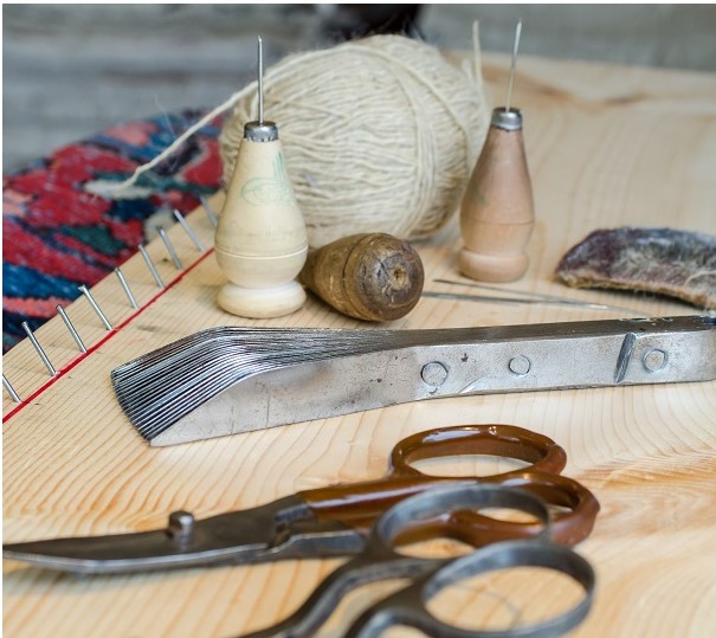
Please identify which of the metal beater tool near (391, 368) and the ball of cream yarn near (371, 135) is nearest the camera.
The metal beater tool.

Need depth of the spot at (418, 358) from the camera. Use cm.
65 centimeters.

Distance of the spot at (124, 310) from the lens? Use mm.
724 millimeters.

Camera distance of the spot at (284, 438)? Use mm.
628 millimeters.

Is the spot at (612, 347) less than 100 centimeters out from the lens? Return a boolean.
True

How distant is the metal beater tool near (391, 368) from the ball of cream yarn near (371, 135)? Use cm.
16 centimeters.

